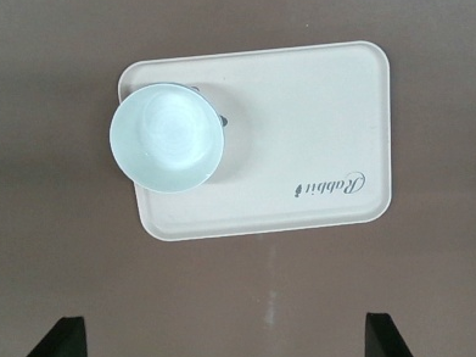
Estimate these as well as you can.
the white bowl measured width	12 cm
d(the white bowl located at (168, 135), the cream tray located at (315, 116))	17 cm
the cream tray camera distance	55 cm
